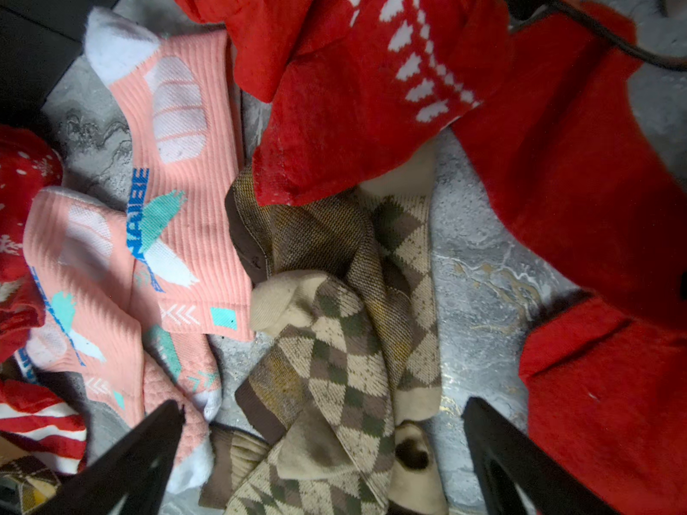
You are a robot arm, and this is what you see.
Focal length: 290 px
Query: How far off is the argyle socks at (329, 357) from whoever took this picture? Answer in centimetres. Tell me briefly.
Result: Approximately 17.3 cm.
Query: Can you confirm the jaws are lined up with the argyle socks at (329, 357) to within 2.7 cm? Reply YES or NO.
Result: NO
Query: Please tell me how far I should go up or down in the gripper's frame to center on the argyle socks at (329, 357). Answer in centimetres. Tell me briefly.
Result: You'd move 4.1 cm down.
